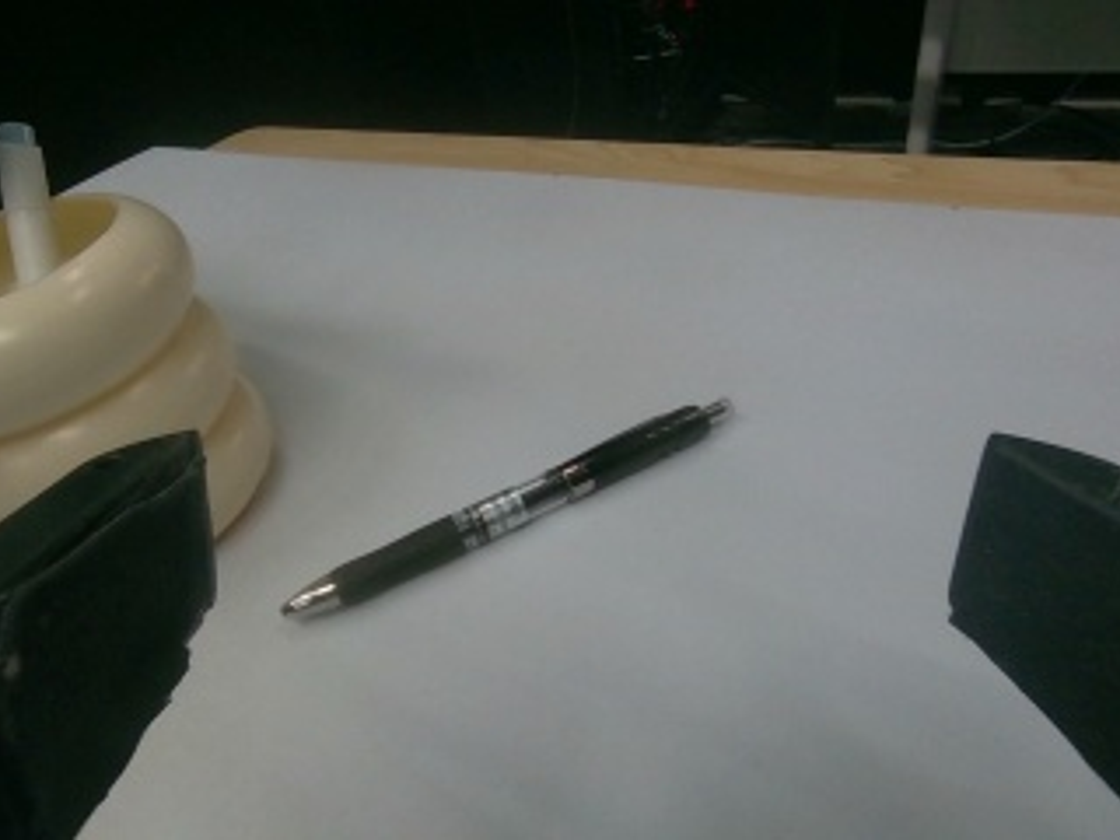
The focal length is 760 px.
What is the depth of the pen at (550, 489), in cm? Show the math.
Real span ≈ 14.9 cm
Edges: (287, 614), (730, 405)
Apparent span = √((730 − 287)² + (614 − 405)²) = 490 px
Depth = focal length × real span / apparent span = 760 × 14.9 / 490 = 23.1 cm
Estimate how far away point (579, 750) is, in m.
0.174
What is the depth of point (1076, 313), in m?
0.256
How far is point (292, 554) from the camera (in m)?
0.240
